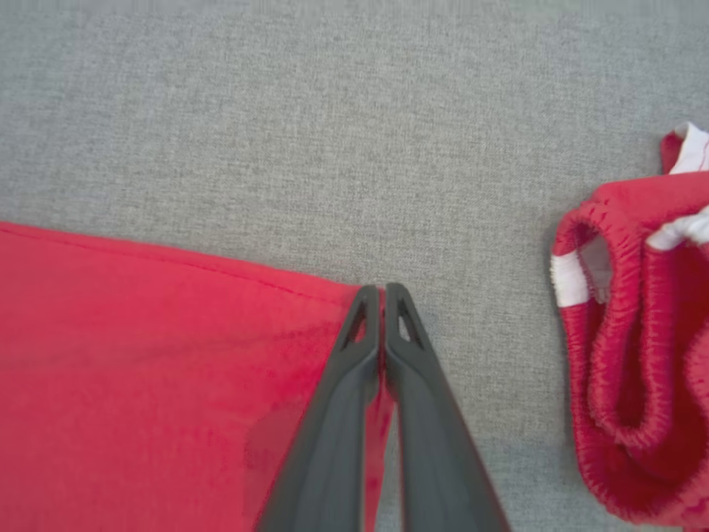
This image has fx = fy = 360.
From the lens, pixel [67, 458] is about 135 mm away.
The distance from the camera to pixel [97, 318] comes out to 141 mm.
Looking through the camera, pixel [48, 430] is about 135 mm away.
